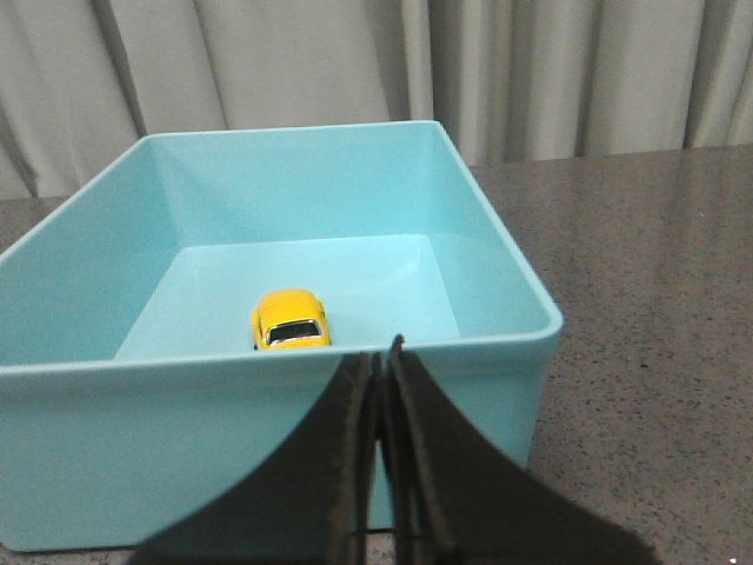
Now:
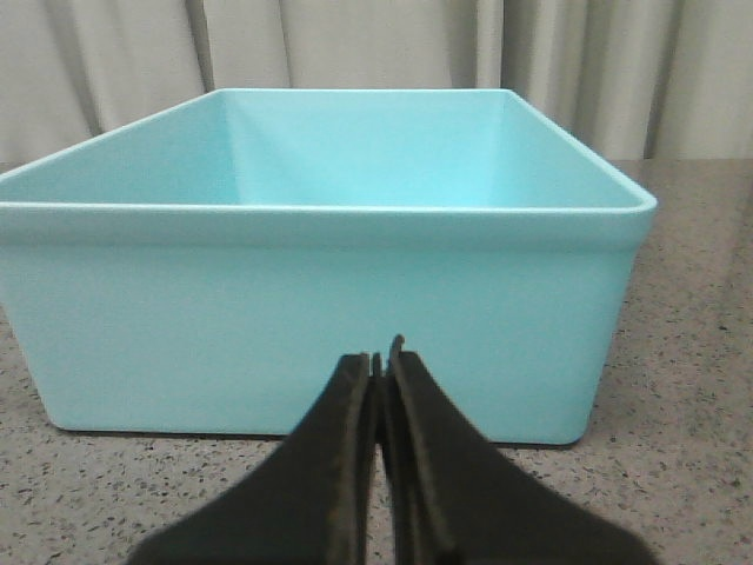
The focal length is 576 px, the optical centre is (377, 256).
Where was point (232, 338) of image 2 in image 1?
[174, 470]
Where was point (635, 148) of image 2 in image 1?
[567, 144]
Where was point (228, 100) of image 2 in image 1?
[157, 148]
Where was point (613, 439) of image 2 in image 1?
hidden
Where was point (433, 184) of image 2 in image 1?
[372, 213]
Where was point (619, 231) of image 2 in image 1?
[531, 355]
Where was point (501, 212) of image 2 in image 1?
[422, 349]
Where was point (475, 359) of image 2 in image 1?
hidden
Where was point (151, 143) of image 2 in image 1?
[76, 223]
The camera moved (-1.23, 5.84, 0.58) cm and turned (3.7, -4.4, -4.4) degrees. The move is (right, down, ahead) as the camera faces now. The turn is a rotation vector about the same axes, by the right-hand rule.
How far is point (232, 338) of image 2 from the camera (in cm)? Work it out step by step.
In image 1: (174, 470)
Lens distortion: small
With the camera's turn undone = (174, 470) rotated by (-3.7, 4.4, 4.4) degrees = (201, 493)
Shift in y = 493 − 338 = 155 px
Pixels from centre = 493 − 256 = 237 px
Depth = (focal length × move down − pixels from centre × move ahead) / shift = (576 × 5.84 − 237 × 0.58) / 155 = (3363.84 − 137.46) / 155 = 3226.38 / 155 = 20.8 cm
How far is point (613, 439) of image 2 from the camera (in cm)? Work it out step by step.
In image 1: hidden, so can't triangulate
Estimated depth ≈ 23.3 cm
